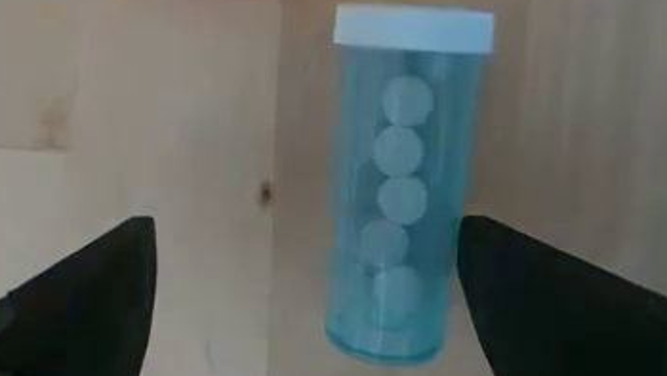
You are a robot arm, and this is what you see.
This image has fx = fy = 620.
How far away is the small pale-blue translucent pill bottle from the hand's fingertips (mm)?
=> 18 millimeters
